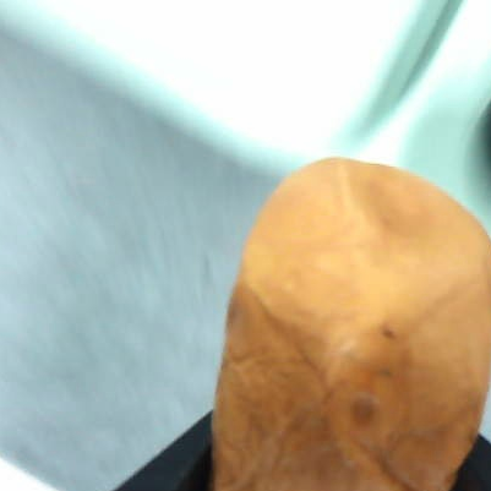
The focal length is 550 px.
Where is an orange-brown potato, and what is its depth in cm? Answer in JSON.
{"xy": [364, 315], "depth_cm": 8.7}
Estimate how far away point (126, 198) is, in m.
0.254
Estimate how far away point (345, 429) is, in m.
0.091
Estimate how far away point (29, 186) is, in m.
0.261
